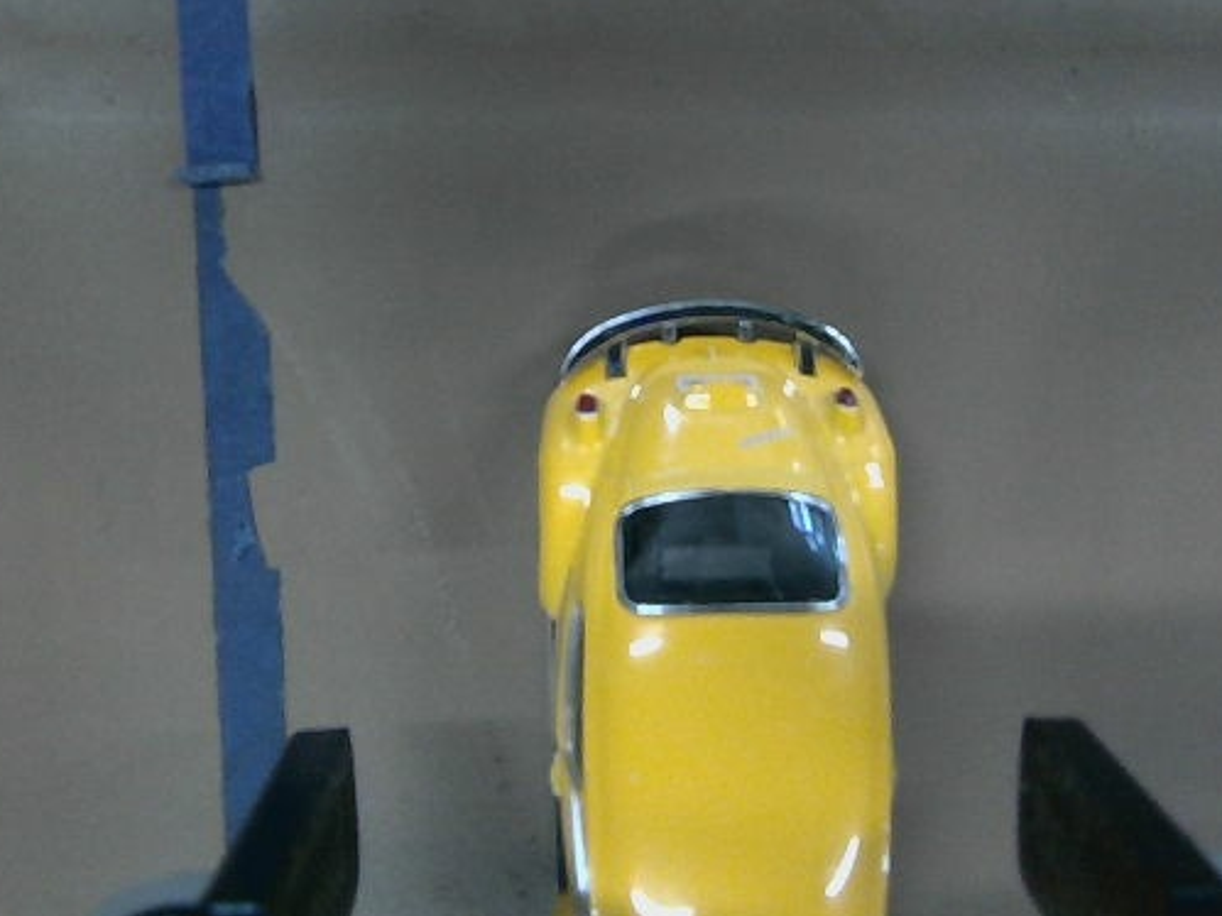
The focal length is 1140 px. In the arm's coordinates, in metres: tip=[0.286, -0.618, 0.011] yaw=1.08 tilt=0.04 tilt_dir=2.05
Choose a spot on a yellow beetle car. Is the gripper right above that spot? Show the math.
Yellow beetle car: at (718, 454)
Spot straight below the gripper: (679, 755)
Gap right in the picture ≈ 0.004 m
Gap up in the picture ≈ 0.045 m
Picture right, in the arm's axes = (cos(yaw), sin(yaw)) = (cos(1.08), sin(1.08)) = (0.471, 0.882)
Picture up, in the arm's axes = (-sin(yaw), cos(yaw)) = (-0.882, 0.471)
Move = gap right · picture right + gap up · picture up = 0.004 · (0.471, 0.882) + 0.045 · (-0.882, 0.471) = (-0.038, 0.025) m
New position = tip + move = (0.286, -0.618) + (-0.038, 0.025) = (0.248, -0.593) m
Distance to move = √((-0.038)² + 0.025²) = 0.045 m
Lined up (within 0.02 m)? 0.045 ≥ 0.02, so no
